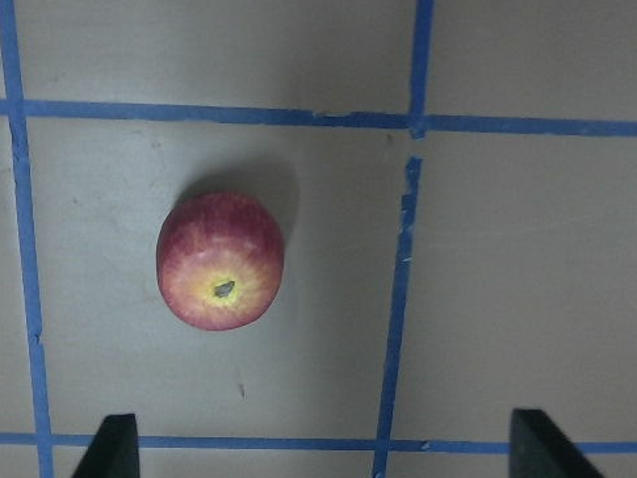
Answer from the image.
* **width across the red apple located at x=221, y=242:** 69 mm.
* **distance camera to the red apple located at x=221, y=242:** 322 mm.
